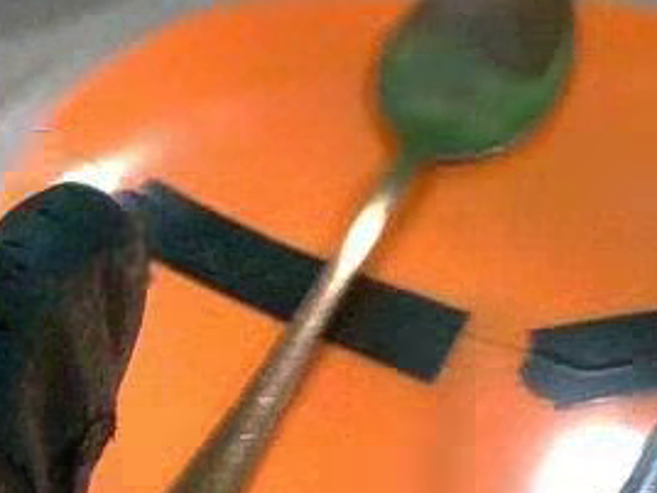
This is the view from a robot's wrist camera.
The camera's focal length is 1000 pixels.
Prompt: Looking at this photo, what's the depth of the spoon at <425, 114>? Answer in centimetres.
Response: 20.4 cm or so.

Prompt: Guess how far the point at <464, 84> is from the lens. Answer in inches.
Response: That's 8.1 in.

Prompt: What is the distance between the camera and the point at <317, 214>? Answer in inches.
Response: It's roughly 8.1 in from the lens.

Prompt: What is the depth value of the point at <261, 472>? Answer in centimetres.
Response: It's about 17.4 cm away.

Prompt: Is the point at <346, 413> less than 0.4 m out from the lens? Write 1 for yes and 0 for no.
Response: 1

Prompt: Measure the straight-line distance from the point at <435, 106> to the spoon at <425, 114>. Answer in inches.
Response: roughly 0.1 in

